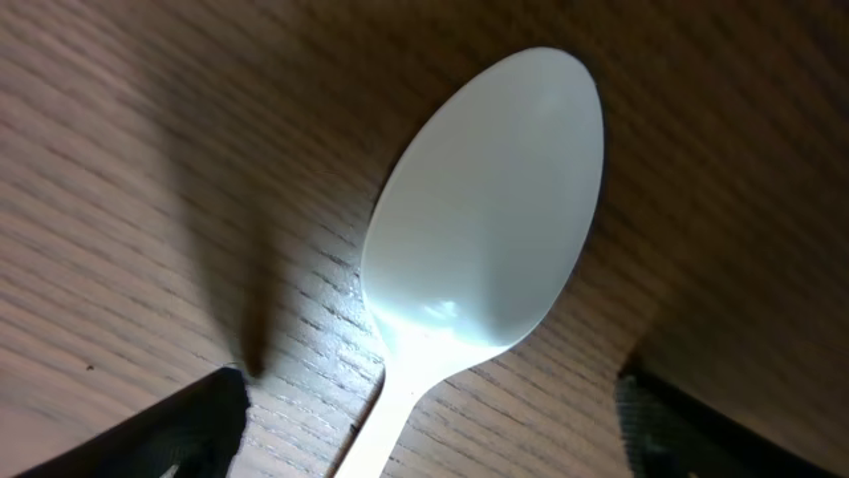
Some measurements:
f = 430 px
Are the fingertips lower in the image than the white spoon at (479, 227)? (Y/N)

Y

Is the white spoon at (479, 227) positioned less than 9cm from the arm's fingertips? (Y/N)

Y

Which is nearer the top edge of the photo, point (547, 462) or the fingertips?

the fingertips

